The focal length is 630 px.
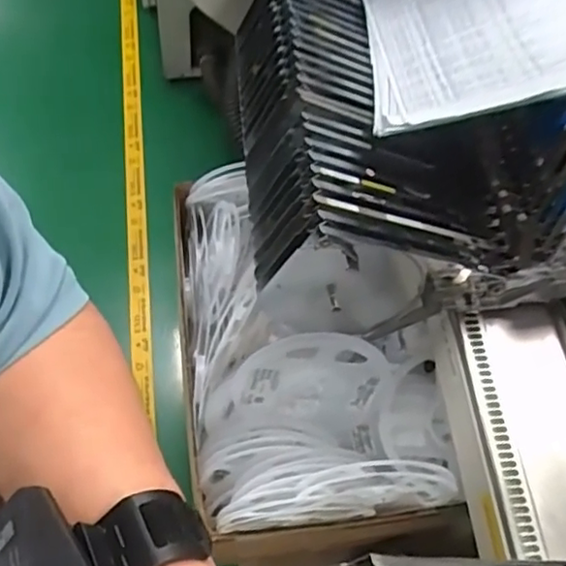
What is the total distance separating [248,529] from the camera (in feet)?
2.35

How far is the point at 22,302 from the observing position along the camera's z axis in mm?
321

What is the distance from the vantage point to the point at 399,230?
61.8 cm

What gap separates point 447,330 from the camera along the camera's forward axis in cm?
72.7

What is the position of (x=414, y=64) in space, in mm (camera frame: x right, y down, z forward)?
(140, -235, 688)

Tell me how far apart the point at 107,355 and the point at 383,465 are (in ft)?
1.31

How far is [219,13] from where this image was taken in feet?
2.81

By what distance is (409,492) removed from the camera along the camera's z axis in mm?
739

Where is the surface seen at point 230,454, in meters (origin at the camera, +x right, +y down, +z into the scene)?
(-0.062, 0.198, 0.737)

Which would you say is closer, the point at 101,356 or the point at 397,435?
the point at 101,356

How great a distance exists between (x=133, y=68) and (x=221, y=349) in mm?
1389

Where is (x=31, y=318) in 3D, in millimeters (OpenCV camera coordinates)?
(-130, 18, 320)

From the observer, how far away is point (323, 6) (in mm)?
727

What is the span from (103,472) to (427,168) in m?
0.47

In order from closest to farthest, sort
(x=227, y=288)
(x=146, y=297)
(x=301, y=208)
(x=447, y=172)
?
1. (x=301, y=208)
2. (x=447, y=172)
3. (x=227, y=288)
4. (x=146, y=297)

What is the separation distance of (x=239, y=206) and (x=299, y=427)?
32.0cm

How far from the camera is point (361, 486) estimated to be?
0.69 m

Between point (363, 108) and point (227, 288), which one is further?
point (227, 288)

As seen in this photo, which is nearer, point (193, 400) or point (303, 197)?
point (303, 197)

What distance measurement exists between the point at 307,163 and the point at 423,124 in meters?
0.11

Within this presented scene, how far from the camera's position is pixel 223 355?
2.525 ft

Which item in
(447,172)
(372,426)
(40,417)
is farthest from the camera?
(372,426)

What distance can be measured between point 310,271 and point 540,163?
0.27 m
